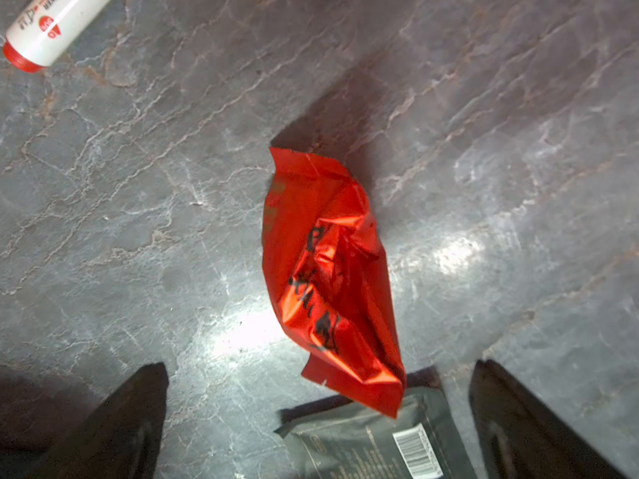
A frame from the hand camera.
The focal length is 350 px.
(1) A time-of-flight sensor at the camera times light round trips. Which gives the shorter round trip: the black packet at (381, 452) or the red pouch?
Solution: the red pouch
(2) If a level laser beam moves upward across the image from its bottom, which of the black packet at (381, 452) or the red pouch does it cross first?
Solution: the black packet
